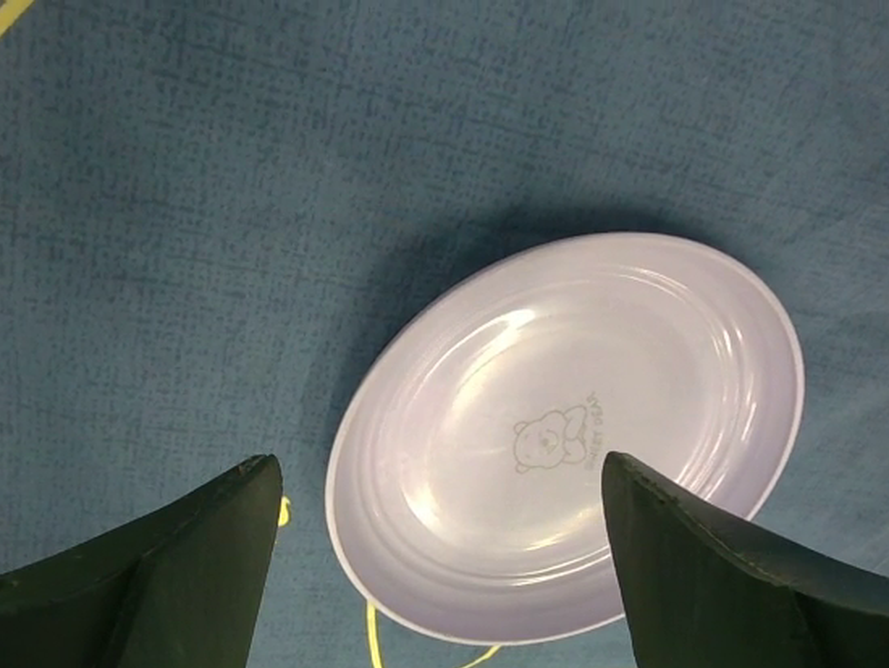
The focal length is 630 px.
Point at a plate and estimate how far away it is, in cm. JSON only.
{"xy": [644, 346], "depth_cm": 25.3}
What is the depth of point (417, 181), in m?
0.202
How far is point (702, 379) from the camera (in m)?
0.267
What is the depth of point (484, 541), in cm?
29.0
